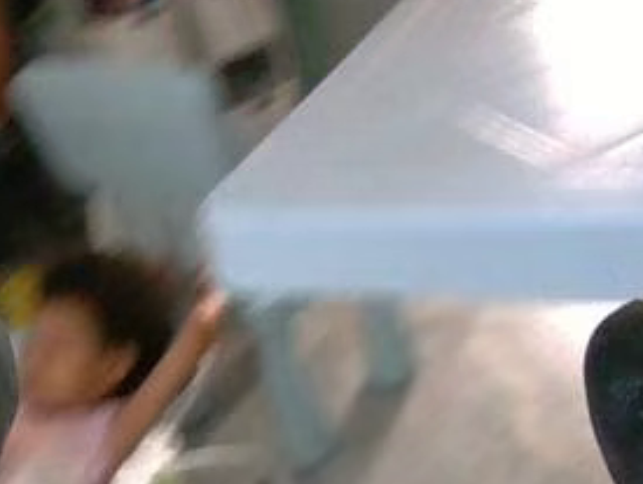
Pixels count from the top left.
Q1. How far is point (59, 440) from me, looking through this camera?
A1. about 1041mm

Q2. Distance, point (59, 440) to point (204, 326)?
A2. about 219mm

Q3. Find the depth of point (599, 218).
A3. about 396mm

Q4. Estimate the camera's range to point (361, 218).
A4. about 440mm

